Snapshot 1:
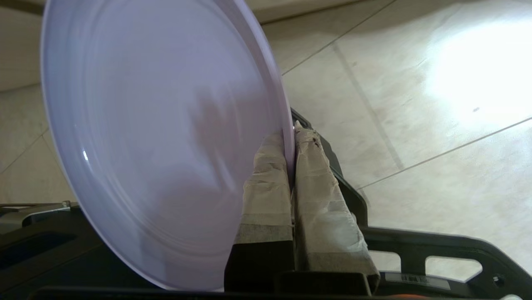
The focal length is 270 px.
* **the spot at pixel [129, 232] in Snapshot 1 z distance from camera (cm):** 19.4
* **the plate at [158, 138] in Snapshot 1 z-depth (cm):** 18.9
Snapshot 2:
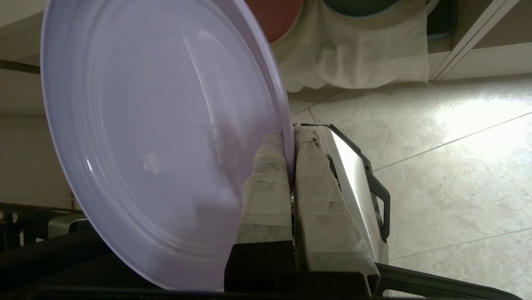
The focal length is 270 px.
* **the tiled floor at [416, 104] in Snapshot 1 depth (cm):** 56.3
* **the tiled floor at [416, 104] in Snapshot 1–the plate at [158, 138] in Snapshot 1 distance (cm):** 54.7
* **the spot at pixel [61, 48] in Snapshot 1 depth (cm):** 16.5
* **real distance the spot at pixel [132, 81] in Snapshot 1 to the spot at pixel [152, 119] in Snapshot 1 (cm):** 2.8
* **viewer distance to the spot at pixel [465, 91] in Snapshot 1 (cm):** 52.6
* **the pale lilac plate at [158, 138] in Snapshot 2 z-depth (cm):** 18.8
